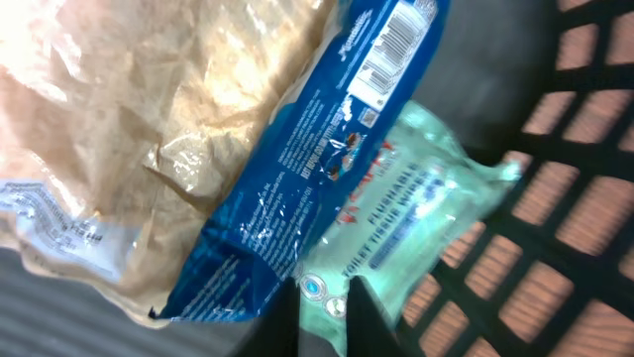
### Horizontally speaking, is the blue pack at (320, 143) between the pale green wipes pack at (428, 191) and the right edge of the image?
No

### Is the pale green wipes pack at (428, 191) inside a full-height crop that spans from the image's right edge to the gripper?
Yes

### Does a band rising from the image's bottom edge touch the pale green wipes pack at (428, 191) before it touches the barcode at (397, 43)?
Yes

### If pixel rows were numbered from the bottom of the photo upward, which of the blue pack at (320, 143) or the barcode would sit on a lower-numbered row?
The blue pack

